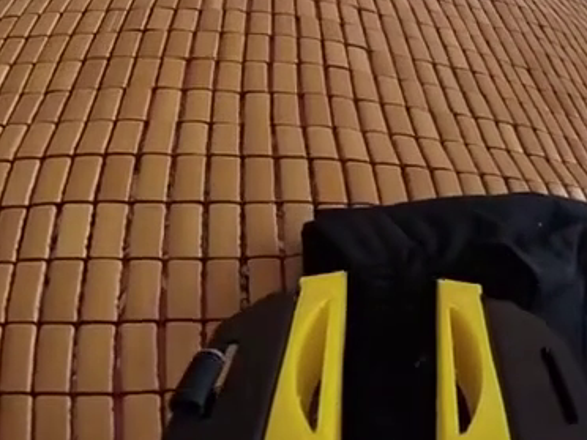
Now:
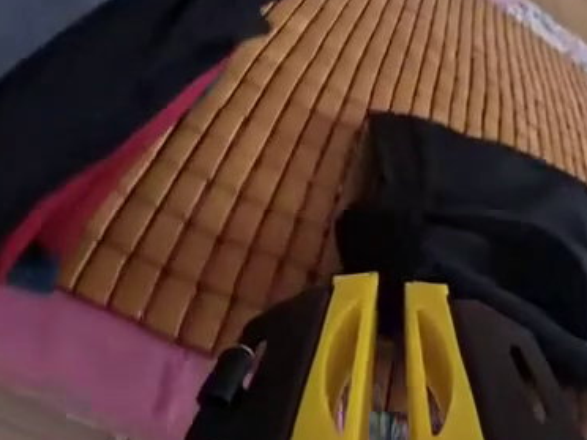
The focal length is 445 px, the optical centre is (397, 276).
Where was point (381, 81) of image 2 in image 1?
[101, 94]
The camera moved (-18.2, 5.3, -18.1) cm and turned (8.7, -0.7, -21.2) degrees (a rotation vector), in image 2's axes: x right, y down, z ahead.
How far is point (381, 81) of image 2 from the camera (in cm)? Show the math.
In image 1: (101, 94)
Lens distortion: too large to triangulate
Depth by eye ≈ 55.6 cm
